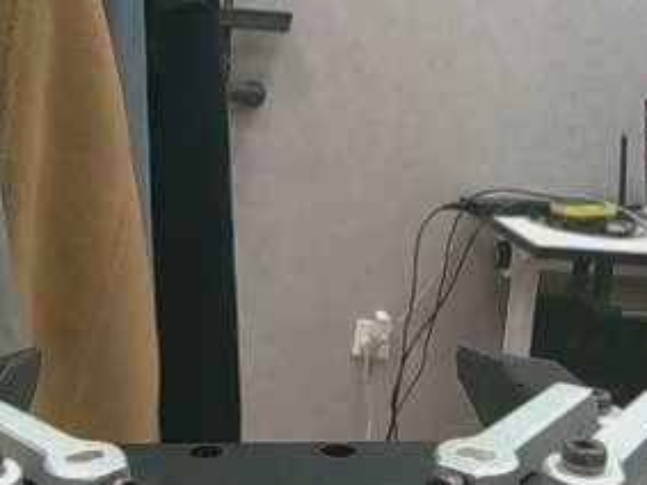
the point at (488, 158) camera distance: 2.10 metres
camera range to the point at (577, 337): 1.90 metres
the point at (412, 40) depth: 2.02 metres
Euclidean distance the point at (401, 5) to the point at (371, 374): 0.84 metres
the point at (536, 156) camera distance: 2.11 metres
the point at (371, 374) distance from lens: 2.16 metres
